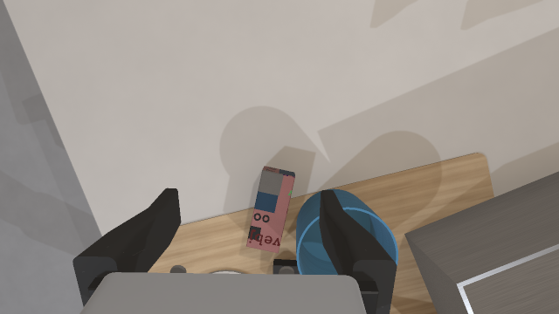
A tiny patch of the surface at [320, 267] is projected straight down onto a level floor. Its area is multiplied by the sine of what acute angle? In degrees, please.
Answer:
2
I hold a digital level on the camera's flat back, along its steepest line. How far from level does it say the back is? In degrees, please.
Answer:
6
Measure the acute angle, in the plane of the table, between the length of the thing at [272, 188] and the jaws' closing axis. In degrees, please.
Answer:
79
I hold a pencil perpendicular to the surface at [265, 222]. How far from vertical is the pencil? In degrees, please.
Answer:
0
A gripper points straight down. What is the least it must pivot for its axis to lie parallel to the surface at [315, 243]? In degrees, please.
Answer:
90
